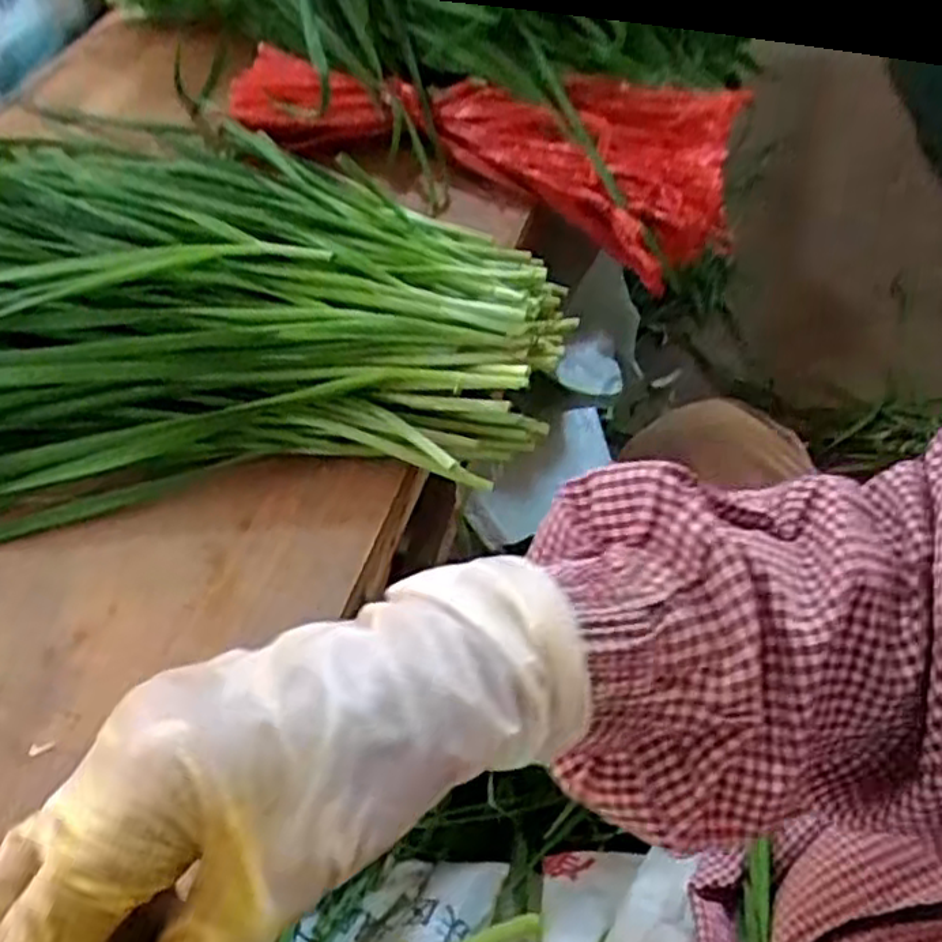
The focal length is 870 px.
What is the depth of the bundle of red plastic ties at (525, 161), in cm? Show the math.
Opposite edges: (229, 114), (727, 158)
Actual size ≈ 32.3 cm
Size in pixels = √((727 - 229)² + (158 - 114)²) = 500 px
Depth = focal length × actual size / size in pixels = 870 × 32.3 / 500 = 56.2 cm
